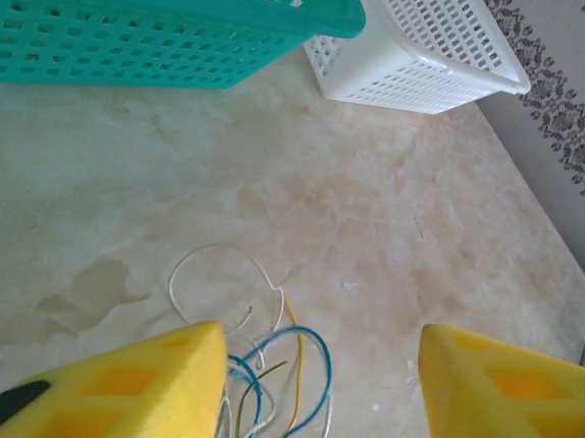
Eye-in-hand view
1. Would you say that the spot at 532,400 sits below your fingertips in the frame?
yes
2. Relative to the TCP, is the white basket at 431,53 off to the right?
yes
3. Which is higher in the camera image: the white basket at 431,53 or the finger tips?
the white basket at 431,53
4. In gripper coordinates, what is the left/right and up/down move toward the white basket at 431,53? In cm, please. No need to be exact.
right by 8, up by 4
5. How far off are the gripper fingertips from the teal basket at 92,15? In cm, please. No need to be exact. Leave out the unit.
16
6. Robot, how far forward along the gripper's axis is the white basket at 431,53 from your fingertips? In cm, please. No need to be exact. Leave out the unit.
23
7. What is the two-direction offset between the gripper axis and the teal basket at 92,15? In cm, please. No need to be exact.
left by 9, up by 7
